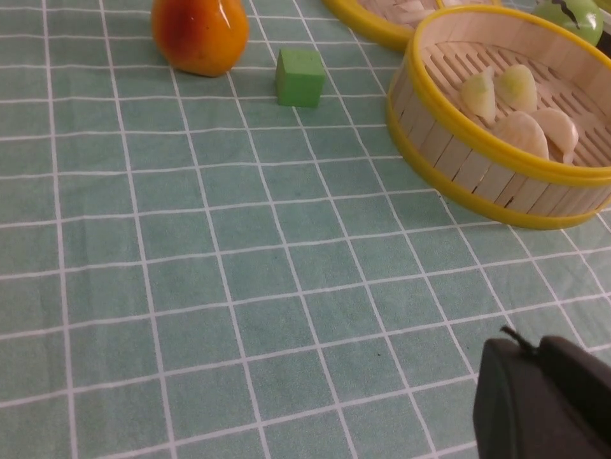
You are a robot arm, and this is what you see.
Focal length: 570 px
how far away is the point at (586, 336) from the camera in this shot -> 0.422 m
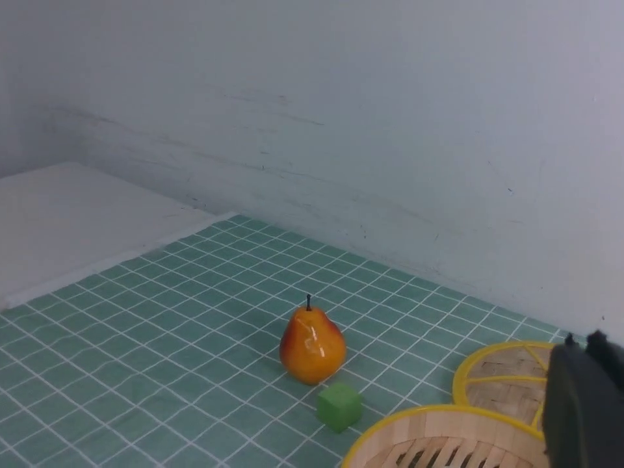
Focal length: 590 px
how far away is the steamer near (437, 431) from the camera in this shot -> 0.594 m
